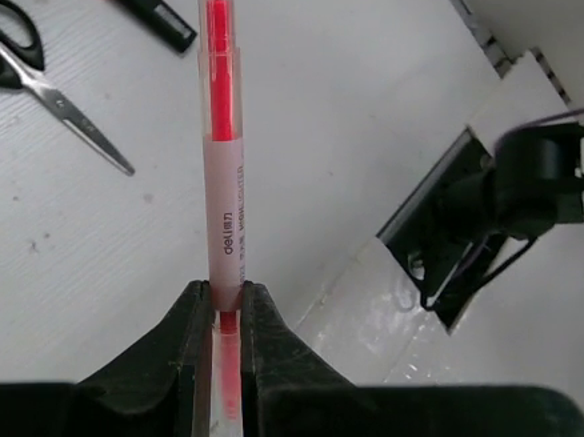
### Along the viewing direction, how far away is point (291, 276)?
0.444 m.

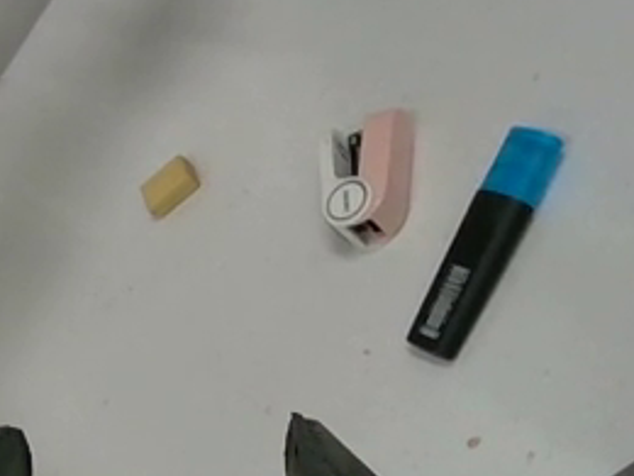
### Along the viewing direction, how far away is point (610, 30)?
0.450 m.

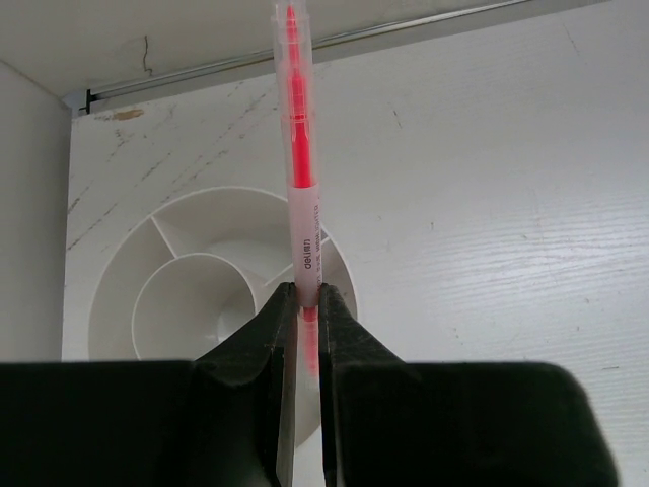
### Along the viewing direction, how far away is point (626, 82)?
0.295 m.

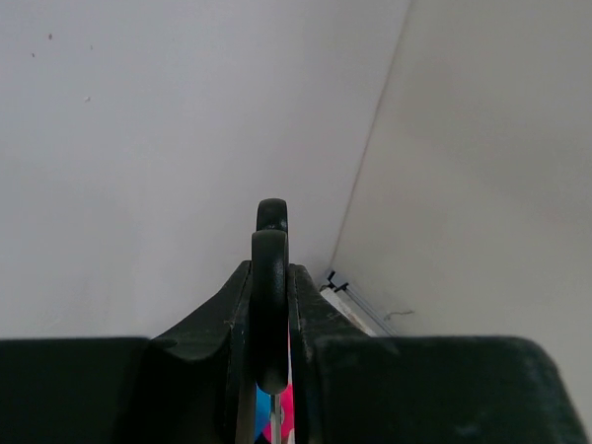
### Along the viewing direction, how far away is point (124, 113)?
0.225 m.

